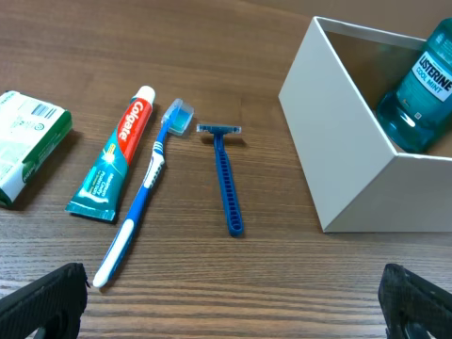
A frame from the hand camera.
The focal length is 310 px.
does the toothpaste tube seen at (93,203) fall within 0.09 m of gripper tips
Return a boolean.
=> False
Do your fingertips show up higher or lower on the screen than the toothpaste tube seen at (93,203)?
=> The fingertips are lower in the image.
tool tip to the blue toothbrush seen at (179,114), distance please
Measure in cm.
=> Looks like 22.7 cm.
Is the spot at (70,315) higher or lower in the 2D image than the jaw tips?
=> In the 2D image, the spot at (70,315) appears lower than the jaw tips.
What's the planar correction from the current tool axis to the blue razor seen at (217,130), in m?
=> It's 0.017 m to the left and 0.023 m down.
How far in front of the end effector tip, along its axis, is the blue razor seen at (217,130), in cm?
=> Still 20.9 cm.
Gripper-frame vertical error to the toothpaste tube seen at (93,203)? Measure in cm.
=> Shift 4.7 cm down.
